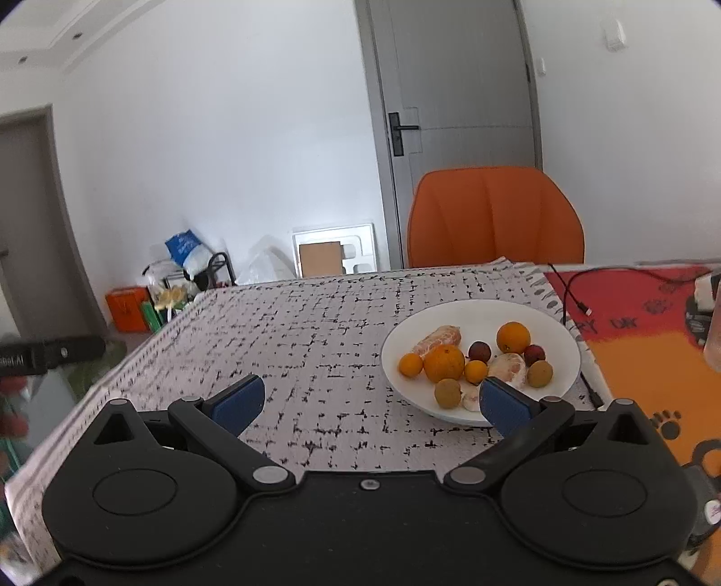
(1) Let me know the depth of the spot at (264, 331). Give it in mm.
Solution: About 485 millimeters.
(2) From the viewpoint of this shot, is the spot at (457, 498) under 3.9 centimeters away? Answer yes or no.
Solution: No.
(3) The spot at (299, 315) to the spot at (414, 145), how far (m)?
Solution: About 1.390 meters.
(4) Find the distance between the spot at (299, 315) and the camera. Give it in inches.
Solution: About 20.3 inches.
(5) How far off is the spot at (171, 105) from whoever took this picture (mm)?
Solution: About 1578 millimeters.
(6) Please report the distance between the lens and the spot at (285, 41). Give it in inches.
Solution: About 54.8 inches.
